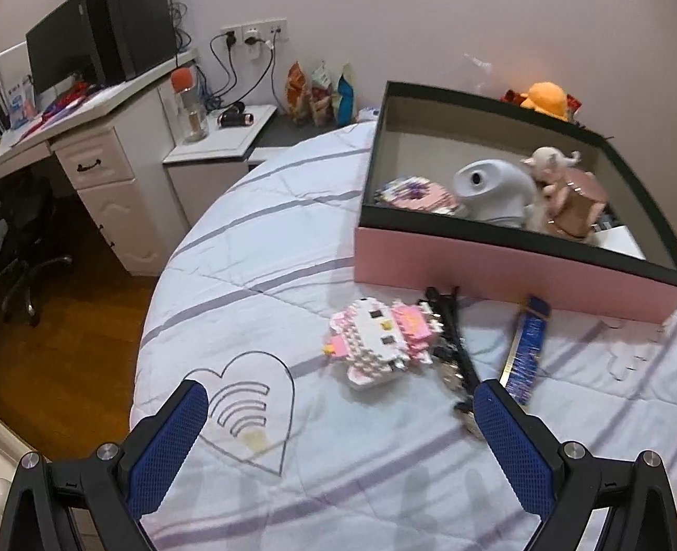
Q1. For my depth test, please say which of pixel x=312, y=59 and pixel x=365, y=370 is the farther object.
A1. Pixel x=312, y=59

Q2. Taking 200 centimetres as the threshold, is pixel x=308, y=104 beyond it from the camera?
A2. Nope

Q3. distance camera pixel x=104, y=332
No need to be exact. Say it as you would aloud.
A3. One hundred two centimetres

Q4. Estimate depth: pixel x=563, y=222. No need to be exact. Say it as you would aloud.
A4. Twenty-one centimetres

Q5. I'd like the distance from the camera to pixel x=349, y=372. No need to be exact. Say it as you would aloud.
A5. Fifteen centimetres

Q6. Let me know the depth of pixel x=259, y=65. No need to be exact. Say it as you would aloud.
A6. Ninety-eight centimetres

